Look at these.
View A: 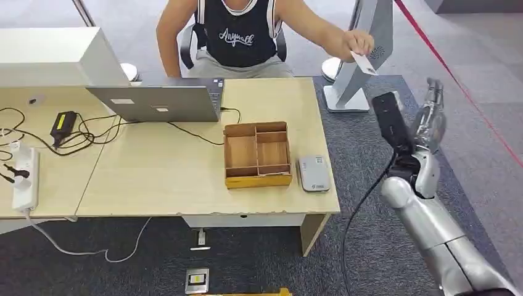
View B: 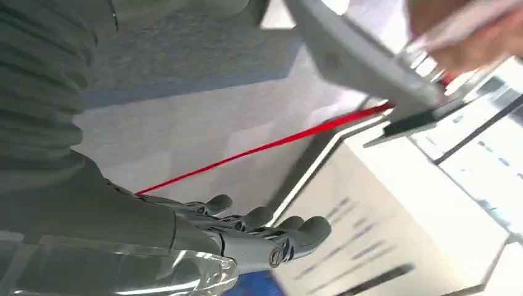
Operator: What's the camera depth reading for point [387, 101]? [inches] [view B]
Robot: 43.6 inches.
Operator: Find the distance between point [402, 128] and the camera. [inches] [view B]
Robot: 38.6 inches.
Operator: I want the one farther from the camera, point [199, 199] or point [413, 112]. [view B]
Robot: Point [199, 199].
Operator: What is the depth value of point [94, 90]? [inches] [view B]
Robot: 50.3 inches.
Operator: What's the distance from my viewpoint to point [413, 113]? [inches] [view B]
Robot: 40.5 inches.
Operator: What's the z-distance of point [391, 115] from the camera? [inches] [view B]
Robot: 43.4 inches.
